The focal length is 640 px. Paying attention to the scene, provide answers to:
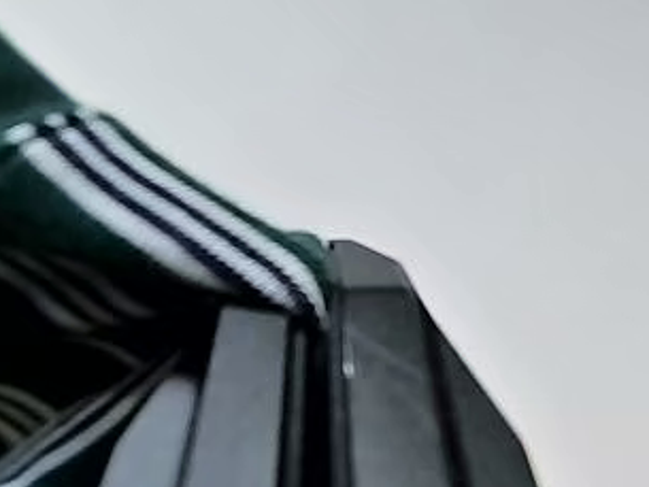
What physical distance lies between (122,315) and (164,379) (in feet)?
0.06

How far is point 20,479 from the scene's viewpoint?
7.8cm

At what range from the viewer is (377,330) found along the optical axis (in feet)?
0.23

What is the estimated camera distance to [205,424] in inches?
2.46

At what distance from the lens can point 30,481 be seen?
0.08 m

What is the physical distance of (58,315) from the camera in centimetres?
8.5

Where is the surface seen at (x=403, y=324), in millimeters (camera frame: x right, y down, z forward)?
(8, 9, 72)

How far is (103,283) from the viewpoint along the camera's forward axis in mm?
77

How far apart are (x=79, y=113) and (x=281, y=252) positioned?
0.03 meters

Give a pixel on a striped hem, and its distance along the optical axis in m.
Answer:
(143, 207), 0.070 m

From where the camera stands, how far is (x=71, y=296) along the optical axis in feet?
0.27

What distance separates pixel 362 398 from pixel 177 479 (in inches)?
0.76

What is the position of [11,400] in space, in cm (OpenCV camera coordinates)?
(-4.9, 2.5, 9.9)

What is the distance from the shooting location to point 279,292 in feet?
0.24
